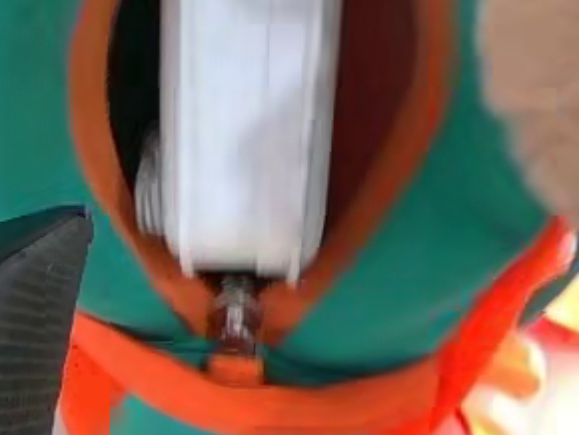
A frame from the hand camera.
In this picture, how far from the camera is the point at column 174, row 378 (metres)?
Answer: roughly 0.131 metres
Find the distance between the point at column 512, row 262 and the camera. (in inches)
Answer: roughly 4.3 inches
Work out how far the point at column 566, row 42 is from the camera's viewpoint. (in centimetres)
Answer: roughly 8.0 centimetres
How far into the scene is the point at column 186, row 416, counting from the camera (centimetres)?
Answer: roughly 13.7 centimetres
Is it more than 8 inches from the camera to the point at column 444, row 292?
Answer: no
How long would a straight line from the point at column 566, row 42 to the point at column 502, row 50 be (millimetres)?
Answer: roughly 7 millimetres
